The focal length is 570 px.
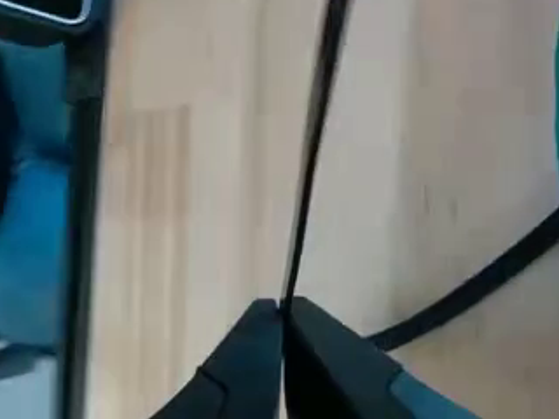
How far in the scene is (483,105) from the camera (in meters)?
0.105

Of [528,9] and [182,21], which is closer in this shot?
[528,9]

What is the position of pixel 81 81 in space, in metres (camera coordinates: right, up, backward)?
(-0.065, 0.042, -0.183)

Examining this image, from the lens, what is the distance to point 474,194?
10.5 cm

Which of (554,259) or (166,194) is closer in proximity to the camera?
(554,259)

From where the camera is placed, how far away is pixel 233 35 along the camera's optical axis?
0.453 ft

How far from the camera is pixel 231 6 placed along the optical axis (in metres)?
0.139

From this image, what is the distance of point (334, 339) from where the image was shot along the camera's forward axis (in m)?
0.085

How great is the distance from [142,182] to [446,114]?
8.5cm

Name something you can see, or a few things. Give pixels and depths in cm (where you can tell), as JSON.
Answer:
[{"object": "thin black ziptie", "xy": [315, 130], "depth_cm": 12.4}, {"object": "thick black cable", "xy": [524, 243]}]

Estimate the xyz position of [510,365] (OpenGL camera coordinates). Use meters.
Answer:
(0.040, -0.027, -0.100)

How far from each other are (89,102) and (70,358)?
0.277 feet

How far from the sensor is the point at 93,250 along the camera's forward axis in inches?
6.78

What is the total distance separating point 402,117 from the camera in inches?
4.48

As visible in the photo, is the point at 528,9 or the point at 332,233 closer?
the point at 528,9

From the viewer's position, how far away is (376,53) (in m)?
0.117

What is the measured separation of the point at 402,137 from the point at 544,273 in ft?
0.118

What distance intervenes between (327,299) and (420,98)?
0.045 meters
